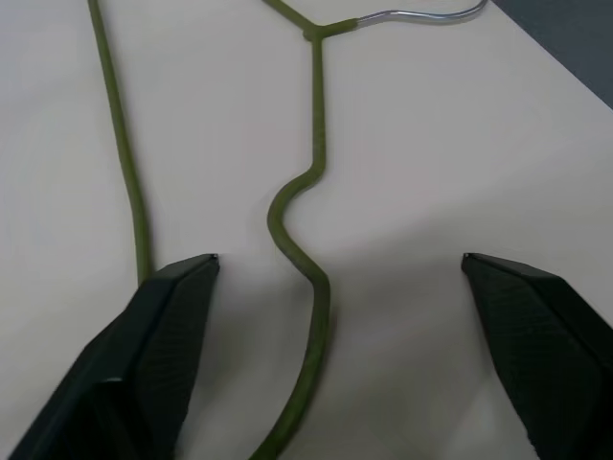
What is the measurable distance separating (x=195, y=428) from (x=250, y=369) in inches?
0.67

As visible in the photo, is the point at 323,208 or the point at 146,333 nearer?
the point at 146,333

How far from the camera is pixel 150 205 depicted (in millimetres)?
112

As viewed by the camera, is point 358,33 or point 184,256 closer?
point 184,256

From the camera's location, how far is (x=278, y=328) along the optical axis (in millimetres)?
94

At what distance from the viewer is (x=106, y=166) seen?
119 mm

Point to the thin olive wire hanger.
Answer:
[316,172]

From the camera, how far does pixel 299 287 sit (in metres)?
0.10

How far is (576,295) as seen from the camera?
69 millimetres

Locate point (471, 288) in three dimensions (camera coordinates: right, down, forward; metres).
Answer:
(0.043, 0.015, 0.098)

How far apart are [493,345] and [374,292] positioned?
0.096ft

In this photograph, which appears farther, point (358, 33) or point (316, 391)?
point (358, 33)

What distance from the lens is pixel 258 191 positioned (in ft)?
0.37

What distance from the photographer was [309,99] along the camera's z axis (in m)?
0.13

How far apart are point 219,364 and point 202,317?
0.02 m

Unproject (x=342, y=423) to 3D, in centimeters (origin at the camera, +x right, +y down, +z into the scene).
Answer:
(0.8, 4.3, 8.4)

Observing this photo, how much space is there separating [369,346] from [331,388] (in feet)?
0.04

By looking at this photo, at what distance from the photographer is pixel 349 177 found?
0.11m
